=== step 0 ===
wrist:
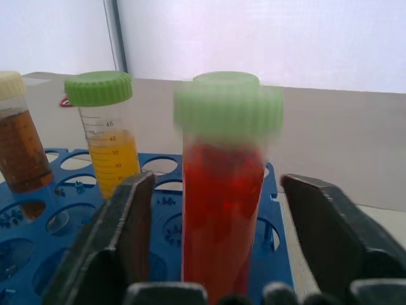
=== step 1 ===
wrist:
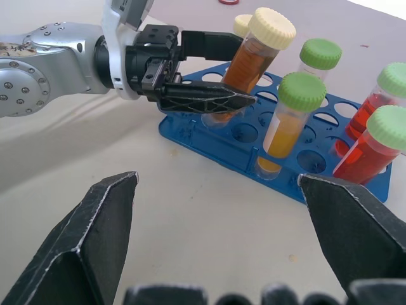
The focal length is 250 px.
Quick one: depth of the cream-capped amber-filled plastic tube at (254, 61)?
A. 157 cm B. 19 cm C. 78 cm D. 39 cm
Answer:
B
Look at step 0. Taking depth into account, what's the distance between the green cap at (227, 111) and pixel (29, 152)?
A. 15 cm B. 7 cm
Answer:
A
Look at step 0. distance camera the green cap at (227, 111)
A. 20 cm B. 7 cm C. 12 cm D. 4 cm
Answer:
B
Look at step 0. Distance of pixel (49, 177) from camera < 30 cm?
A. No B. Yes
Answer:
B
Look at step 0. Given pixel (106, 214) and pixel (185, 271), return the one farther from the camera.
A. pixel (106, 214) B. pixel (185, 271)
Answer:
B
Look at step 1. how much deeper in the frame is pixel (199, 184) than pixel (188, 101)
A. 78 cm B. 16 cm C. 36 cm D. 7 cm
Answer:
D
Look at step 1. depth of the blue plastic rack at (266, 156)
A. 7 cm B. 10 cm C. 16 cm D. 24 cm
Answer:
D
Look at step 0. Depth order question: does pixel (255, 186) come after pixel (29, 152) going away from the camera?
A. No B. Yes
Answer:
A
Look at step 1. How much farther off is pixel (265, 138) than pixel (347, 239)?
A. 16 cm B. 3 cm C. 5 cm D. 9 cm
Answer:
A
